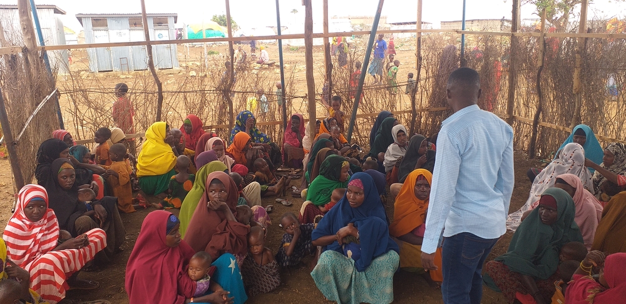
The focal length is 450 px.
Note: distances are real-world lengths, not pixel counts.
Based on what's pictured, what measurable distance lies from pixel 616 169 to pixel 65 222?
6011mm

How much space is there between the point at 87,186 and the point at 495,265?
4.00 metres

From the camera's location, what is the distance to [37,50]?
6.45m

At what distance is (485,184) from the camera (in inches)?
97.3

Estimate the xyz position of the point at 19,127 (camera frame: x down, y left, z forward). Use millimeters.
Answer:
(-292, 3466, 5277)

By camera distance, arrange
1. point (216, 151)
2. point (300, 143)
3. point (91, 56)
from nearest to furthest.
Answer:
point (216, 151) → point (300, 143) → point (91, 56)

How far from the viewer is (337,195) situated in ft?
14.6

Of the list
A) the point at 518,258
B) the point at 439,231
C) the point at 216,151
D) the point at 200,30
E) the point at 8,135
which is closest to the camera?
the point at 439,231

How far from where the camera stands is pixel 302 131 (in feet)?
24.8

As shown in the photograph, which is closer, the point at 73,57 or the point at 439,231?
the point at 439,231

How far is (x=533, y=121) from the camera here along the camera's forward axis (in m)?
7.21

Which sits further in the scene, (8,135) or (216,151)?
(216,151)

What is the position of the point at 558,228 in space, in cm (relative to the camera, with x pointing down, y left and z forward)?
(61, -194, 355)

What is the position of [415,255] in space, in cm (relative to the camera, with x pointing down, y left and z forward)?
(92, -91, 396)

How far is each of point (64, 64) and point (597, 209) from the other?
7.32 metres

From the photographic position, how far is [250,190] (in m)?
5.39

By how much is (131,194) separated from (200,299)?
10.1ft

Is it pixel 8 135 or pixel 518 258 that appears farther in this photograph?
pixel 8 135

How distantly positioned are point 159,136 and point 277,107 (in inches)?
89.9

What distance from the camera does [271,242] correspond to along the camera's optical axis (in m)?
4.89

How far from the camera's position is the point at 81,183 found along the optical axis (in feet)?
16.3

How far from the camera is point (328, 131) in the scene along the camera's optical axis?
7.29 m

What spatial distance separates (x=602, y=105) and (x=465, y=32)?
2.71 meters
